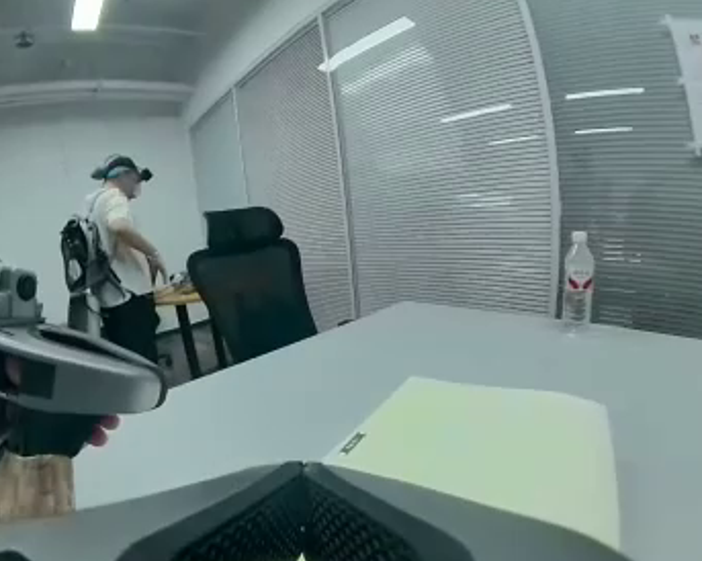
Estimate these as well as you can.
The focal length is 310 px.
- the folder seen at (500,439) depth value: 0.9ft
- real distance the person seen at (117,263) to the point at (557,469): 5.8ft
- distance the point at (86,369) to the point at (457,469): 0.9ft
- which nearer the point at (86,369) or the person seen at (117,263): the point at (86,369)
